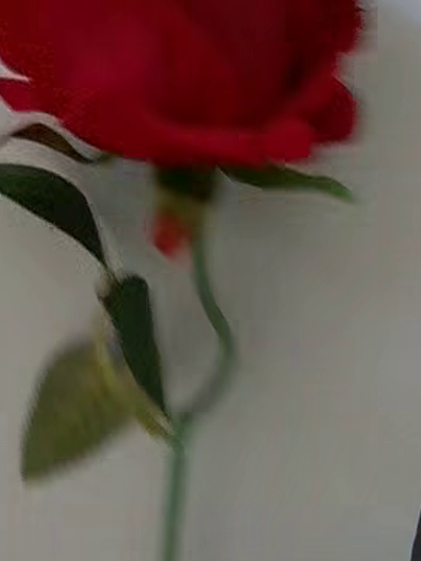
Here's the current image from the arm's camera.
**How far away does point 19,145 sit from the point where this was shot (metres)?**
0.16 m

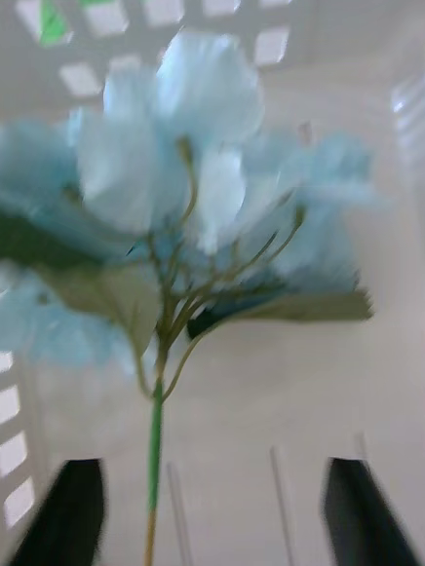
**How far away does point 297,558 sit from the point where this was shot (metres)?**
0.22 m

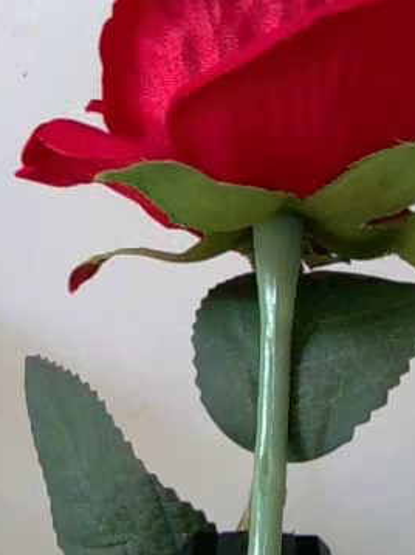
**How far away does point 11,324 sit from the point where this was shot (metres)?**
0.45 m

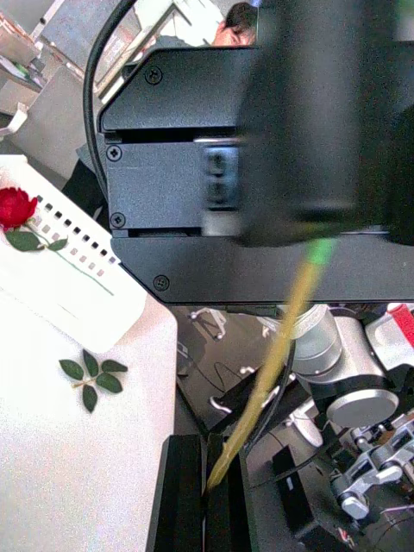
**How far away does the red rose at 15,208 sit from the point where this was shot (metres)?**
0.64 m

